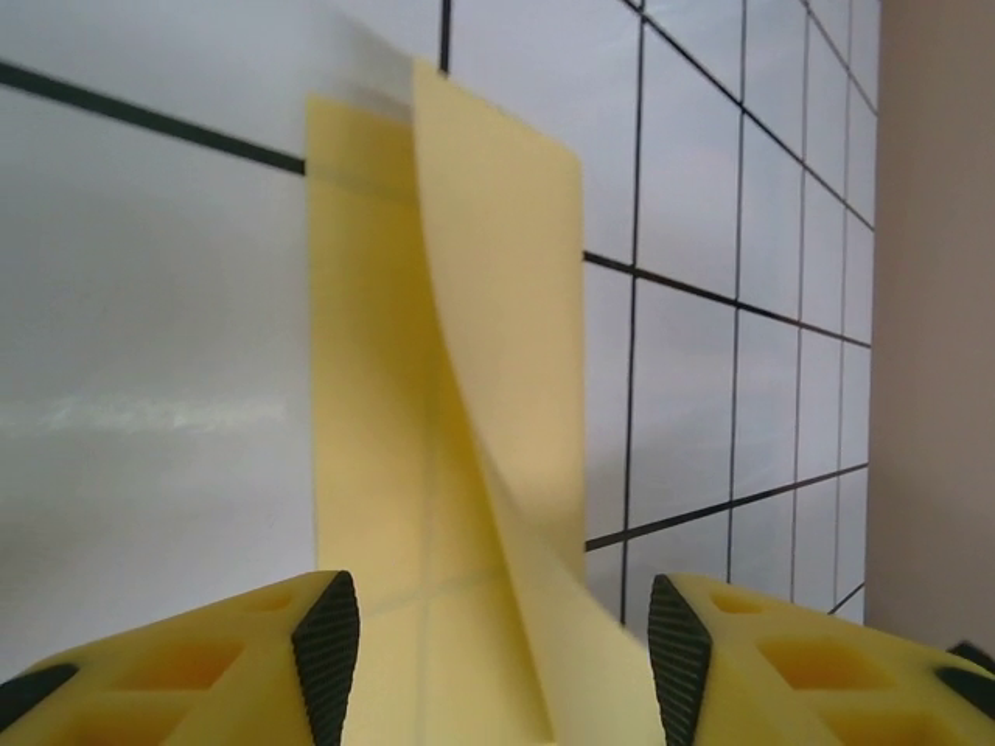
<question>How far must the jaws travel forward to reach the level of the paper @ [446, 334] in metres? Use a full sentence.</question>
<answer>For the fingertips to be even with the paper @ [446, 334], the arm must advance 0.083 m.</answer>
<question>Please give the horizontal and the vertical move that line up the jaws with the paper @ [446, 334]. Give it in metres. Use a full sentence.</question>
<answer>In the wrist camera view, aligning the jaws with the paper @ [446, 334] takes a move of 0.015 m to the left and 0.009 m up.</answer>
